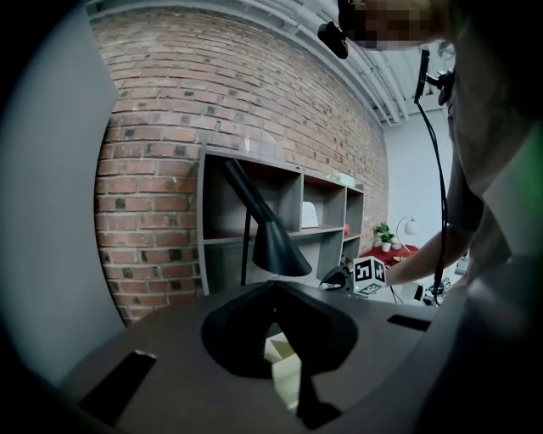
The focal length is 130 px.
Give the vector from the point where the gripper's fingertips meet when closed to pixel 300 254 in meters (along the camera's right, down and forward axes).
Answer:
(0.064, 0.037, 0.190)

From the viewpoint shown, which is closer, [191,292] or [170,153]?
[170,153]

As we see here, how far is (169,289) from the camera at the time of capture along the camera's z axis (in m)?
0.360

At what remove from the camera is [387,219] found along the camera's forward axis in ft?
5.220

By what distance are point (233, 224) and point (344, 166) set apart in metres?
0.855

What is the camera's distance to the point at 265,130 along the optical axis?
1.614 ft

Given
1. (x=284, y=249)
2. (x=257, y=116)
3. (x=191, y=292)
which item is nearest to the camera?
(x=284, y=249)

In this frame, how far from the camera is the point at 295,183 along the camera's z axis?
0.443 metres

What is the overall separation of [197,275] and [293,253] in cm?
37.3

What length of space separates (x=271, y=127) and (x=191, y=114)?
330mm

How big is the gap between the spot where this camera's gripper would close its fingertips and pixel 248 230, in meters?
0.202

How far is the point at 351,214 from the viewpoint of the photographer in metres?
0.778

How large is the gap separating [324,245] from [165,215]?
0.753 m

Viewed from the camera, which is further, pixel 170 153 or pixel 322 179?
pixel 322 179

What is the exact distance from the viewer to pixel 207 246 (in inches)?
16.32

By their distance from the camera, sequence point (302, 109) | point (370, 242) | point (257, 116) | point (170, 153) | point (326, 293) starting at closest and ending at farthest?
point (326, 293) < point (170, 153) < point (257, 116) < point (302, 109) < point (370, 242)

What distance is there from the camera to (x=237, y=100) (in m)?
0.412

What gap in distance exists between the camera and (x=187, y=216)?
1.259 feet

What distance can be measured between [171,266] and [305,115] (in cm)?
94.6

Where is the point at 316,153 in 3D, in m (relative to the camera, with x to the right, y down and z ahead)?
(0.252, -0.364, 0.652)

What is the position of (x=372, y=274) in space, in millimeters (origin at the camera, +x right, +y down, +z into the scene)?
(244, 136, 246)

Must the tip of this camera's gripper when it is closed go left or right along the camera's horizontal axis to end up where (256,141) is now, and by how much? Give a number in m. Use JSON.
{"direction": "left", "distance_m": 0.052}

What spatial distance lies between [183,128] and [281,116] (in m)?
0.433

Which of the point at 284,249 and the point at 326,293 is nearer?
the point at 326,293

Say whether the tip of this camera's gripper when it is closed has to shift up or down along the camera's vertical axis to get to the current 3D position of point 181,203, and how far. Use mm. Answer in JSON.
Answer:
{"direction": "up", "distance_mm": 99}

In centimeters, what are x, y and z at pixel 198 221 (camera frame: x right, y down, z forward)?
(-16.7, 0.9, 27.1)

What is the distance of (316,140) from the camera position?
651mm
